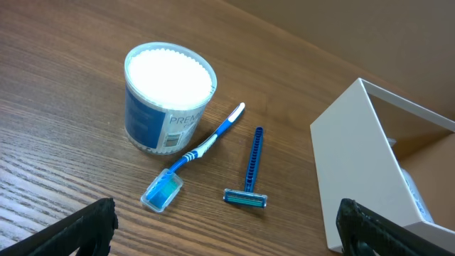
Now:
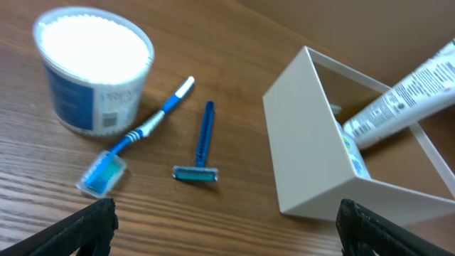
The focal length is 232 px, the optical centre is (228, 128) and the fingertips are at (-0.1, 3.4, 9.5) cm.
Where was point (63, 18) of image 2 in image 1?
[145, 51]
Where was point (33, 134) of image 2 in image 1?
[107, 148]
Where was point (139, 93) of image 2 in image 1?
[199, 118]
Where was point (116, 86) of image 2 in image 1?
[184, 111]
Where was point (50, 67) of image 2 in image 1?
[133, 93]
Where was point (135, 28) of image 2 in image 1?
[201, 60]
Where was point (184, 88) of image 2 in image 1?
[236, 113]
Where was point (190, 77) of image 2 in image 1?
[241, 103]
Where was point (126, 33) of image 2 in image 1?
[194, 65]
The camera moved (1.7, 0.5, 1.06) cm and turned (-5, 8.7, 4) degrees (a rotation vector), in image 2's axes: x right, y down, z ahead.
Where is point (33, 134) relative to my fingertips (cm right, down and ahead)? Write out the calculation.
Same point in image 1: (107, 148)
Lens distortion: small, but the point shifts too little to triangulate reliably
Estimated depth ≈ 19.4 cm
Right of the camera ≈ -16.6 cm
Down from the camera ≈ 0.5 cm
Offset = (right, down, depth) - fingertips = (-16.6, 0.5, 19.4) - (-0.1, 3.4, 9.5) = (-16.5, -2.9, 9.9) cm
Is that point where the fingertips would close? no
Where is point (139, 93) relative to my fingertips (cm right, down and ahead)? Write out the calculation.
Same point in image 1: (199, 118)
Lens distortion: small
With the camera's turn undone = (199, 118) rotated by (5, -8.7, -4) degrees = (161, 100)
Disparity in x = 161 - 139 = 22 px
Pixels from centre = 161 - 228 = -67 px
Depth = (focal length × move right - pixels from centre × move ahead) / disparity = (232 × 1.7 - (-67) × 1.06) / 22 = (394.4 - (-71.02)) / 22 = 465.42 / 22 = 21.2 cm
Right of the camera = (x - centre x) × depth / focal length = (139 - 228) × 21.2 / 232 = -8.1 cm
Down from the camera = (y - centre y) × depth / focal length = (93 - 128) × 21.2 / 232 = -3.2 cm
Offset = (right, down, depth) - fingertips = (-8.1, -3.2, 21.2) - (-0.1, 3.4, 9.5) = (-8.0, -6.6, 11.7) cm
Is that point where the fingertips would close? no
